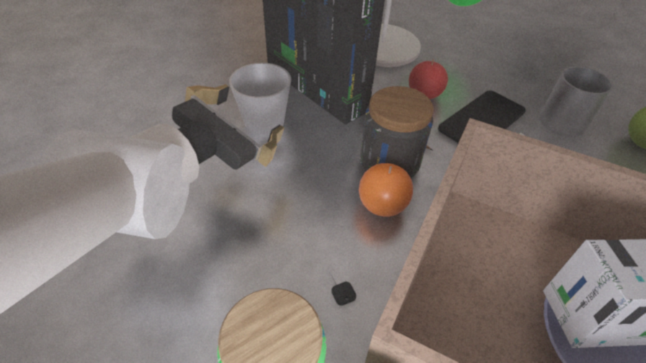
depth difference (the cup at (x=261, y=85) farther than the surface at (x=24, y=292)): 43 cm
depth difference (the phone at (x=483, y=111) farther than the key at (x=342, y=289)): 22 cm
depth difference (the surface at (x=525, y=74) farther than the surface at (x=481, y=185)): 24 cm
